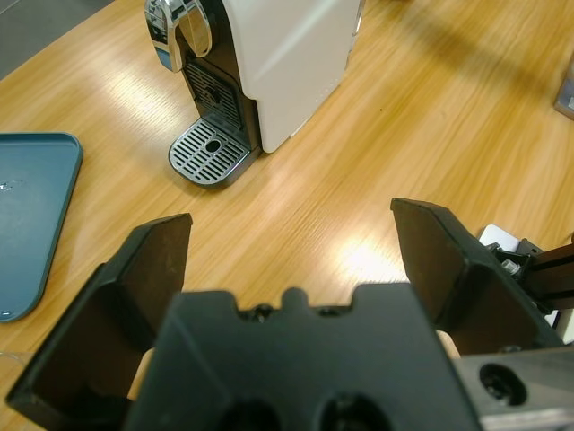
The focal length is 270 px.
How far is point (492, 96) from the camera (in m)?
0.40
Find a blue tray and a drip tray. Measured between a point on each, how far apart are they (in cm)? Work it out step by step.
Blue tray: pixel (39, 162), depth ≈ 33.9 cm
Drip tray: pixel (208, 156), depth ≈ 32.5 cm
Offset in the image plane ≈ 22.7 cm
Depth offset = 33.9 − 32.5 = 1.4 cm
Total distance = √(offset in the image plane² + depth offset²) = √(22.7² + 1.4²) = 22.7 cm
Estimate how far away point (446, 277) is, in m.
0.08
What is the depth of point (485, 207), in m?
0.34
